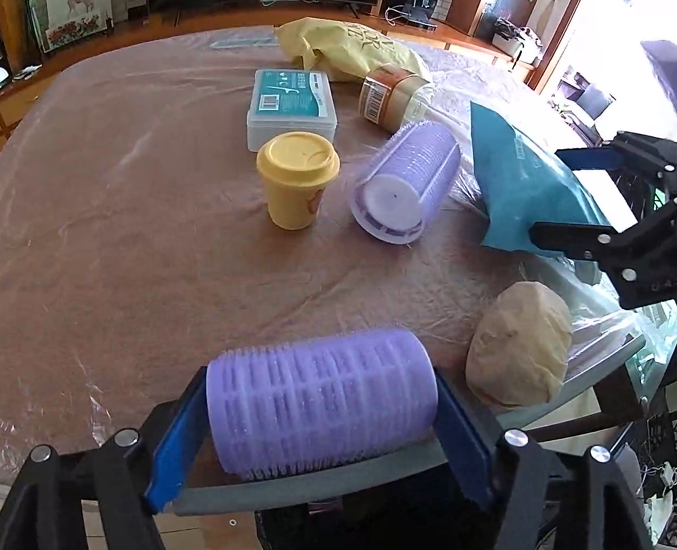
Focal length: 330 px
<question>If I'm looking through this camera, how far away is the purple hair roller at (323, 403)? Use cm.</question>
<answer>8.6 centimetres</answer>
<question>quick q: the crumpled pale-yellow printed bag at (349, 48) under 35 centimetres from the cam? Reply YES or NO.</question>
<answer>YES</answer>
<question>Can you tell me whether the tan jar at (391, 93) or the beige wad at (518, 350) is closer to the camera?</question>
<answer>the beige wad</answer>
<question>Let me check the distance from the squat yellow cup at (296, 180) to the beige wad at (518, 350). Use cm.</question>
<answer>10.8 centimetres</answer>
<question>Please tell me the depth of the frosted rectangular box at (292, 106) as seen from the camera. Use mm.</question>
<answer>180 millimetres</answer>
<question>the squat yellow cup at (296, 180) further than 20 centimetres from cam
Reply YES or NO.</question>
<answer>NO</answer>
